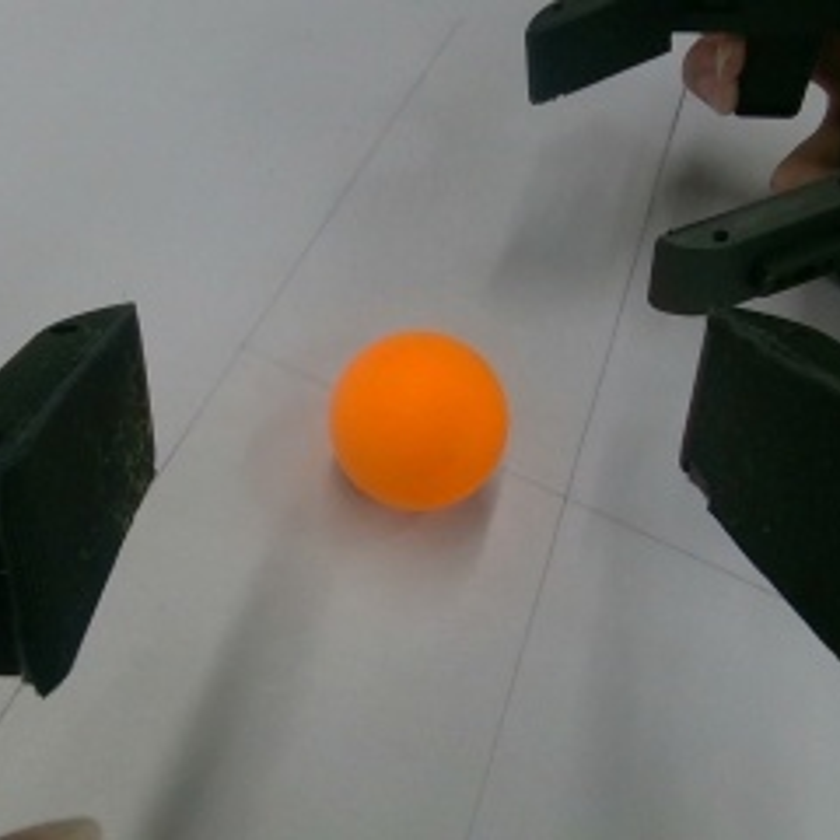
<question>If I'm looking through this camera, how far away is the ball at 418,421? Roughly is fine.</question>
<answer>6 in</answer>
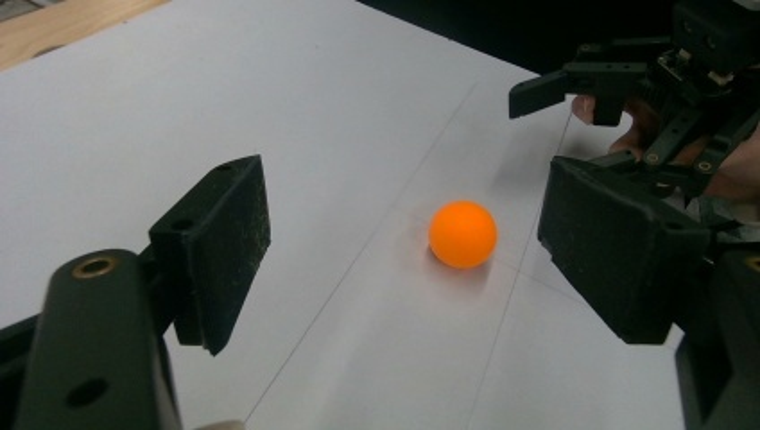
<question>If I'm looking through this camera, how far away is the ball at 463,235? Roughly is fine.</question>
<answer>9 in</answer>
